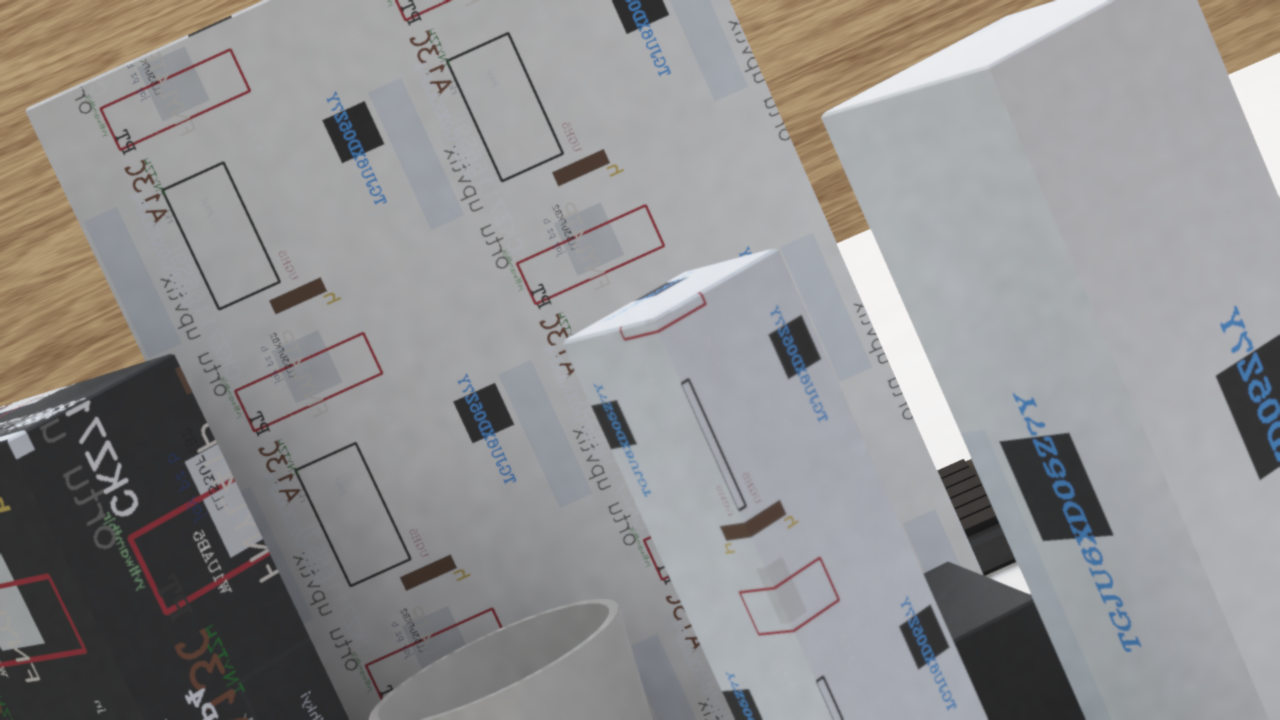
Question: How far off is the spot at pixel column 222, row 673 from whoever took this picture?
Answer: 0.902 m

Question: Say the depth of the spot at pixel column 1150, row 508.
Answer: 0.778 m

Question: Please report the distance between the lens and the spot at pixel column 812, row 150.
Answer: 3.735 m

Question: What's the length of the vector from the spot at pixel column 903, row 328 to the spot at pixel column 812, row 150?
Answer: 2.079 m

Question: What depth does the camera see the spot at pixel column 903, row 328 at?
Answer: 1.670 m

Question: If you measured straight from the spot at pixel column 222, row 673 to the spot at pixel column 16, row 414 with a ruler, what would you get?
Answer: 0.107 m

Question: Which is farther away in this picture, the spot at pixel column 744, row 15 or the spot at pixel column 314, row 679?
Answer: The spot at pixel column 744, row 15

